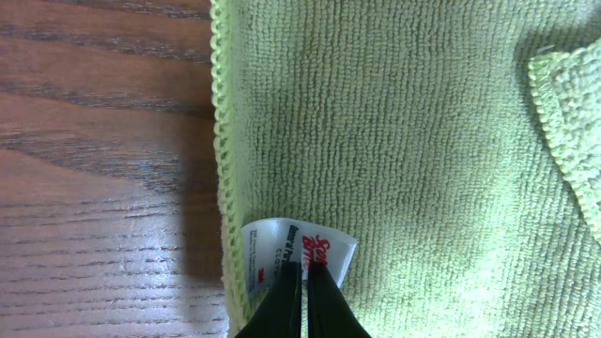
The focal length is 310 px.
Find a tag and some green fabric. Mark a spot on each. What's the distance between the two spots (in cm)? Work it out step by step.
Tag: pixel (283, 239), depth ≈ 8.9 cm
Green fabric: pixel (380, 130), depth ≈ 8.7 cm
Offset across the image ≈ 4.2 cm
Depth offset = 8.9 − 8.7 = 0.2 cm
Distance = √(offset across the image² + depth offset²) = √(4.2² + 0.2²) = 4.2 cm
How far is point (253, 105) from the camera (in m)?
0.083
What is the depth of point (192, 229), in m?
0.089
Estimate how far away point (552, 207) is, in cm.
9.5
